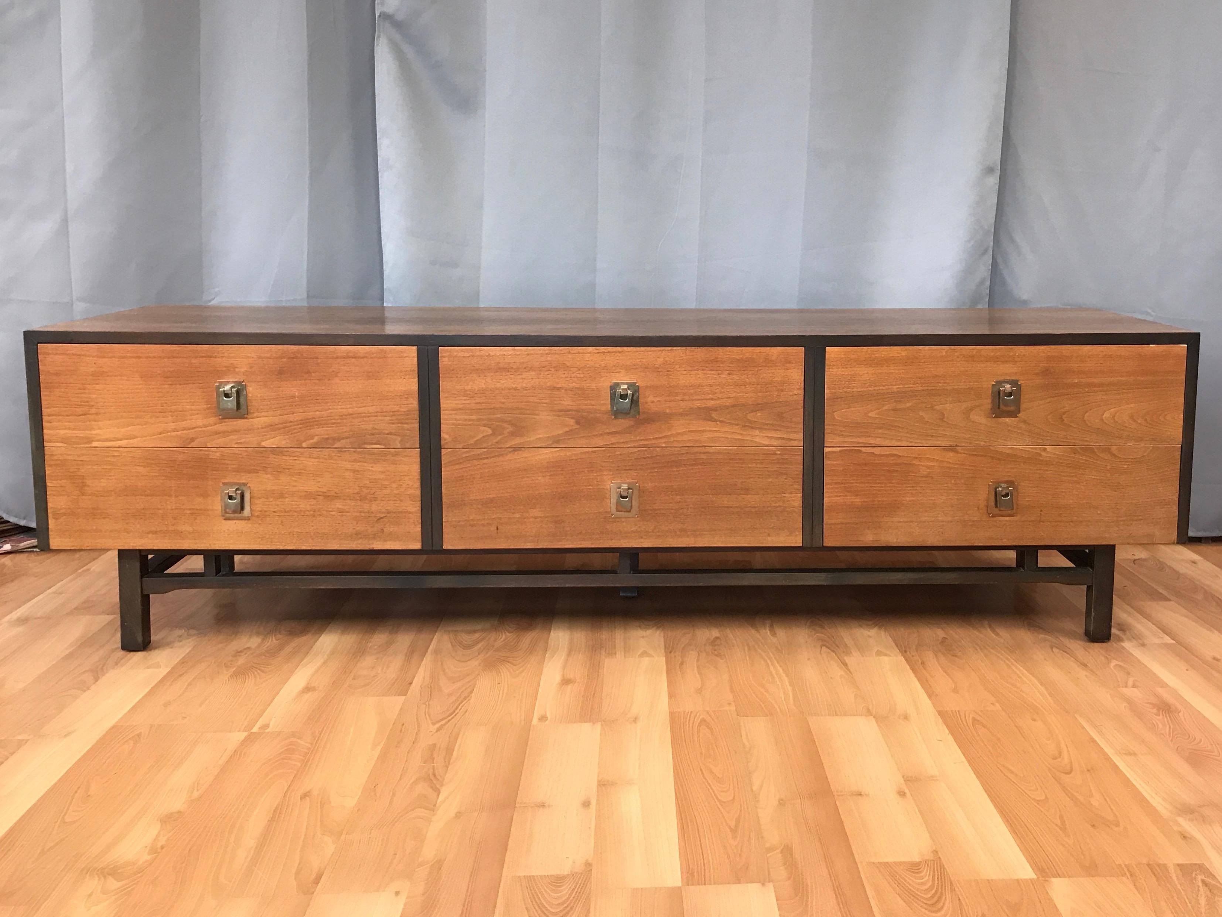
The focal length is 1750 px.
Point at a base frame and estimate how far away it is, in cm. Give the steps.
Location: (625, 575)
Opposite edges: (119, 582), (1109, 575)
Size in pixels = √((1109 - 119)² + (582 - 575)²) = 990 px
True size ≈ 162.7 cm
Depth = focal length · true size / size in pixels = 1750 · 162.7 / 990 = 287.6 cm
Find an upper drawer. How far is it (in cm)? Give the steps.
Location: (192, 380)
Opposite edges: (42, 391), (416, 395)
Size in pixels = √((416 - 42)² + (395 - 391)²) = 374 px
True size ≈ 58.6 cm
Depth = focal length · true size / size in pixels = 1750 · 58.6 / 374 = 274.2 cm
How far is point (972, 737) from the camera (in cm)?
253.1
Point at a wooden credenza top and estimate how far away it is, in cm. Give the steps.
Location: (591, 323)
Opposite edges: (36, 332), (1190, 332)
Size in pixels = 1190 - 36 = 1154 px
True size ≈ 189.0 cm
Depth = focal length · true size / size in pixels = 1750 · 189.0 / 1154 = 286.6 cm
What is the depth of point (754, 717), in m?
2.592
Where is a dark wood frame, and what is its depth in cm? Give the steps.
Location: (623, 576)
Opposite edges: (42, 482), (1188, 473)
Size in pixels = √((1188 - 42)² + (482 - 473)²) = 1146 px
True size ≈ 187.0 cm
Depth = focal length · true size / size in pixels = 1750 · 187.0 / 1146 = 285.6 cm
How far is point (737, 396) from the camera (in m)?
2.760
